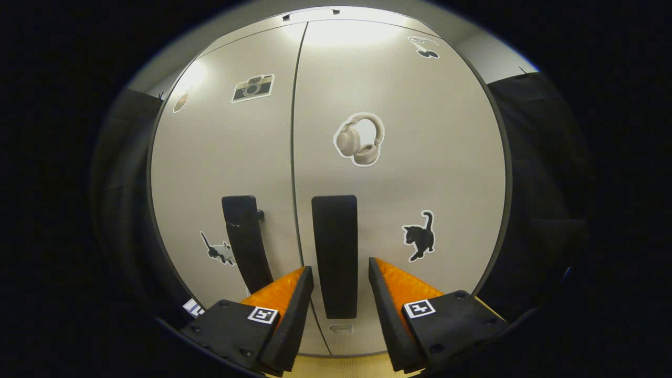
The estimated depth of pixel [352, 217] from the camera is 118 mm.
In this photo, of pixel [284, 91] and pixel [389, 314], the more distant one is pixel [284, 91].
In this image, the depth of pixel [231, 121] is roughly 141 mm.
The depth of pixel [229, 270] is 162 mm.
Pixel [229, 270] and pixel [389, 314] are 196 mm apart.
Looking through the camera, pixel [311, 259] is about 154 mm away.
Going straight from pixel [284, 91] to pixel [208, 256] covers 245 mm.
